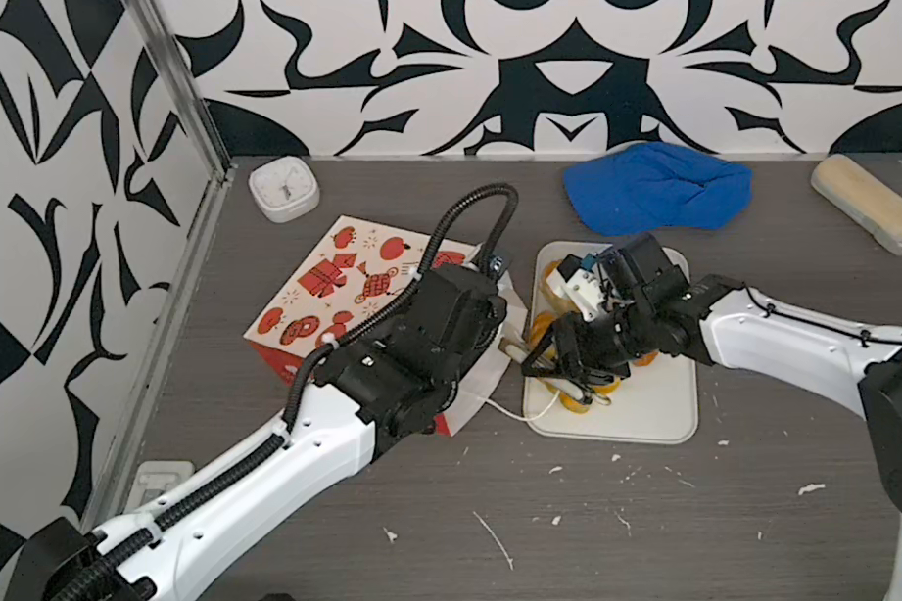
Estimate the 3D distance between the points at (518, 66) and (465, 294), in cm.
61.4
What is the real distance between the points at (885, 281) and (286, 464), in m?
0.920
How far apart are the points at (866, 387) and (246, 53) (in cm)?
97.7
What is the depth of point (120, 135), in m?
1.004
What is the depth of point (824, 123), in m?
1.229
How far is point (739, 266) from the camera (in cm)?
111.5
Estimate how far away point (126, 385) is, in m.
1.021
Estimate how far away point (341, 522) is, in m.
0.855
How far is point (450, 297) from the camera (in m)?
0.598
